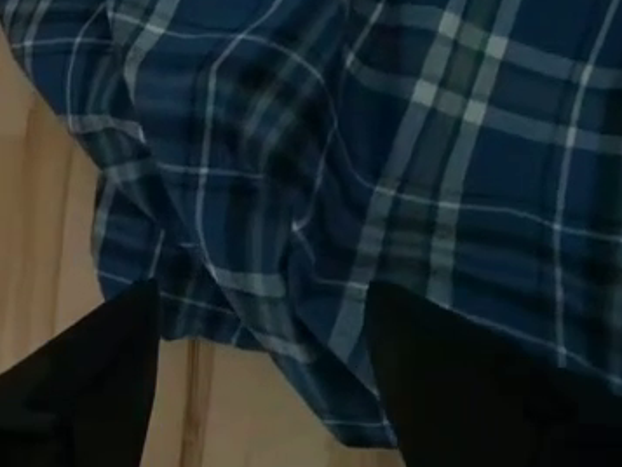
Please report the distance between the lens and the point at x=27, y=121. (Unit: inches)
The distance between the lens and the point at x=27, y=121 is 8.9 inches.
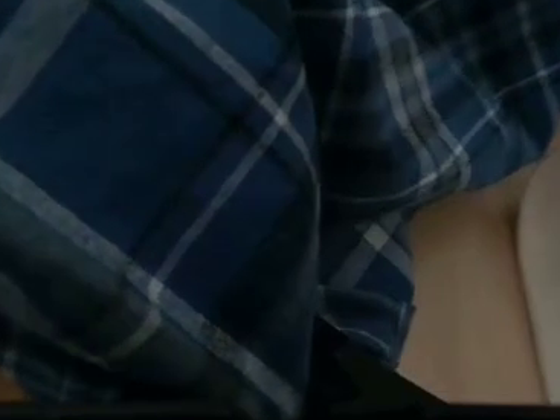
Please report the distance between the lens and the point at x=528, y=298. (Unit: inches)
The distance between the lens and the point at x=528, y=298 is 7.3 inches.
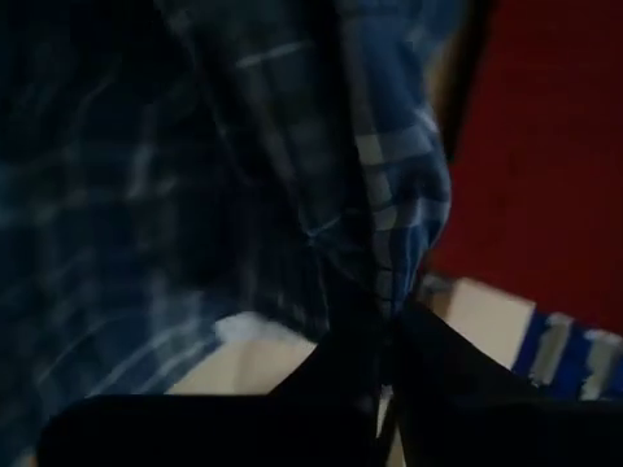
Please report the distance between the lens and the point at x=466, y=161. (Unit: inches)
The distance between the lens and the point at x=466, y=161 is 14.5 inches.
